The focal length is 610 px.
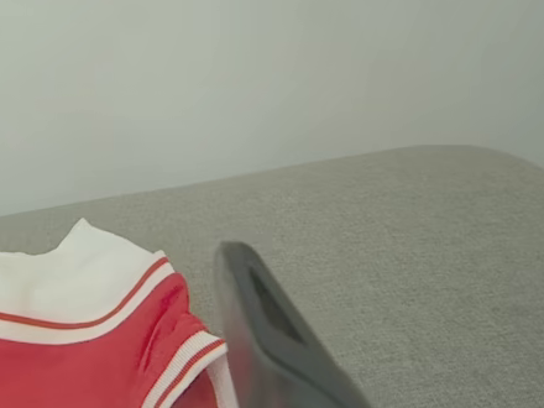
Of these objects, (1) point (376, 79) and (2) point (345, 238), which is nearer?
(2) point (345, 238)

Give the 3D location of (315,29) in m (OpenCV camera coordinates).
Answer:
(0.040, -0.174, 0.647)

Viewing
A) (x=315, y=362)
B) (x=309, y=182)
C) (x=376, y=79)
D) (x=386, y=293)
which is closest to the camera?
(x=315, y=362)

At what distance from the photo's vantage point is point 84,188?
0.64 metres

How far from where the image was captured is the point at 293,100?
0.67 m

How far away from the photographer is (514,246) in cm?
38.7

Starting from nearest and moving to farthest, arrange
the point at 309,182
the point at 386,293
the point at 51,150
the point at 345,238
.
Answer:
the point at 386,293
the point at 345,238
the point at 309,182
the point at 51,150

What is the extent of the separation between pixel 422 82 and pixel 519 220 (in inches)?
12.27

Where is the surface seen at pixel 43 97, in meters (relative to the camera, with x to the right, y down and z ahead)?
(-0.231, -0.113, 0.597)

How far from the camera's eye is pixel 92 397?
0.833ft

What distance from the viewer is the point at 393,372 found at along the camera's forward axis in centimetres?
28.4

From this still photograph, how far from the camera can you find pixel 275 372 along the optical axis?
0.08m

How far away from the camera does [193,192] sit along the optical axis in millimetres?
478

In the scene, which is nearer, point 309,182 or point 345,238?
point 345,238

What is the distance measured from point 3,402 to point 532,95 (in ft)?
2.15

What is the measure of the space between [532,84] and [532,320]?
0.47m

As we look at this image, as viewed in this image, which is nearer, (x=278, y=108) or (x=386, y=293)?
(x=386, y=293)

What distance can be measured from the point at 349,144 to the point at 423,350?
0.43 meters

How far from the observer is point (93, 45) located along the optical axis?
59.3cm

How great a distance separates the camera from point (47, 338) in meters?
0.29

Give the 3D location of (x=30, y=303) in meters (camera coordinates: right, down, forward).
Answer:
(-0.129, 0.054, 0.307)

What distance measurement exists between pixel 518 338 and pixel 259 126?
408mm

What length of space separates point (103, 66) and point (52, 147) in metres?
0.10
